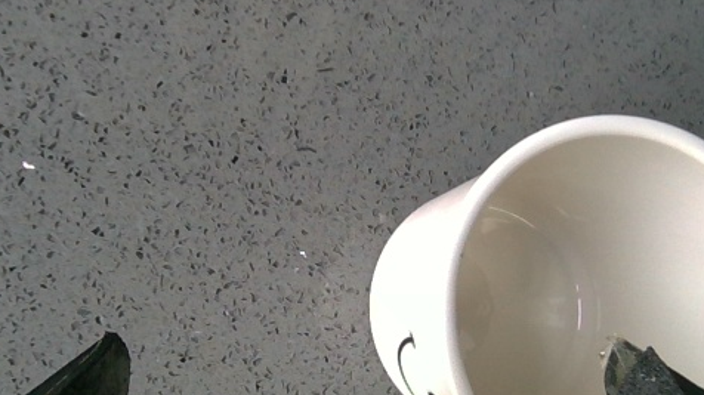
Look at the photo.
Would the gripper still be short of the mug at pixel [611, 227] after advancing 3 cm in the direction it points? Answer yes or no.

yes

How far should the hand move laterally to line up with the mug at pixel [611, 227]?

That's 8.4 cm to the right.

